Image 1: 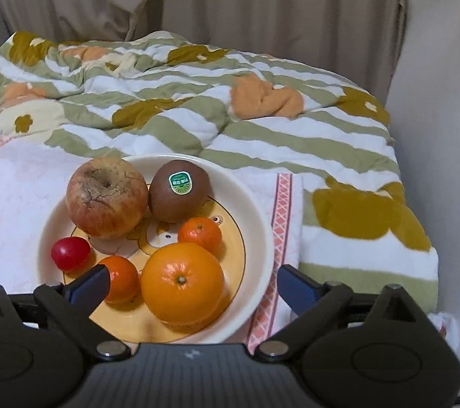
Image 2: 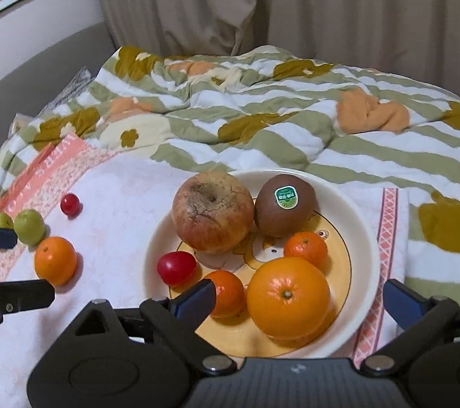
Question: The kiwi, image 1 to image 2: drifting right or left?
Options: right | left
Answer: right

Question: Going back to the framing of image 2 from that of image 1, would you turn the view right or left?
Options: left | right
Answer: left

